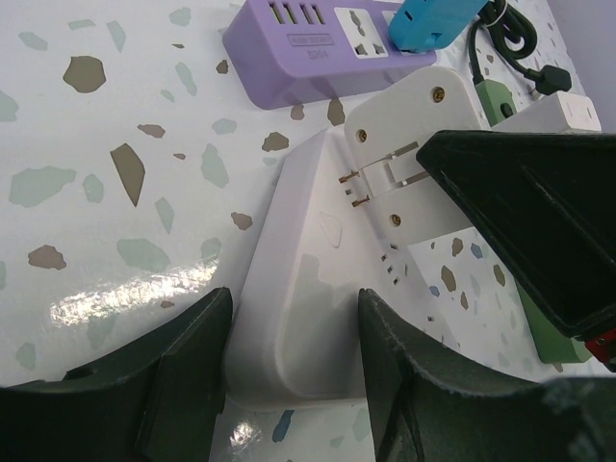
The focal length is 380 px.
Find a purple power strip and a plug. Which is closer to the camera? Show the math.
Purple power strip: pixel (290, 48), depth ≈ 18.7 cm
Plug: pixel (552, 79), depth ≈ 43.8 cm
Compare the depths: 18.7 < 43.8
Answer: purple power strip
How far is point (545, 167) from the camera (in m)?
0.12
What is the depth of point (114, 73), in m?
0.16
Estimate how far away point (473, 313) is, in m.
0.27
